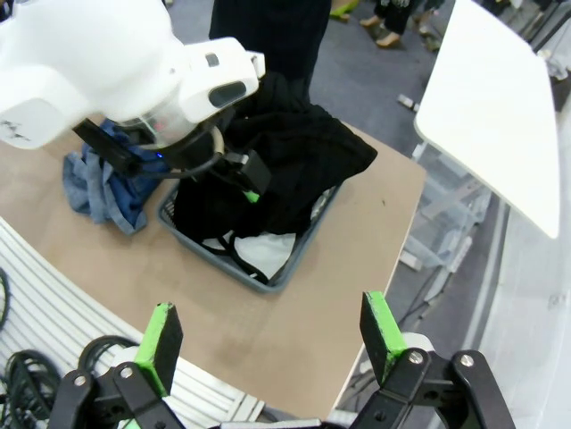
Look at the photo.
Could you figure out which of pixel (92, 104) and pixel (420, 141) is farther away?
The more distant is pixel (420, 141).
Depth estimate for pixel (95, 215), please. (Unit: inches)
About 19.8 inches.
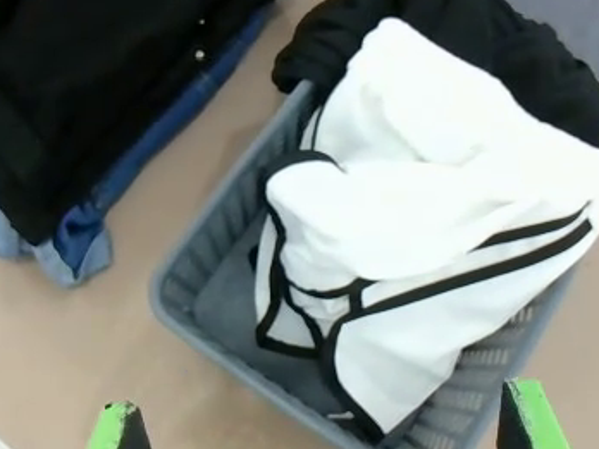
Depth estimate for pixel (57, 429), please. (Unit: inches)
About 18.2 inches.
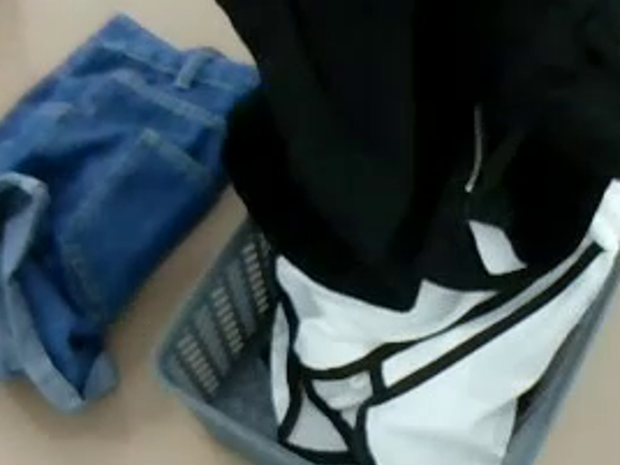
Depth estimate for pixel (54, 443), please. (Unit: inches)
About 22.9 inches.
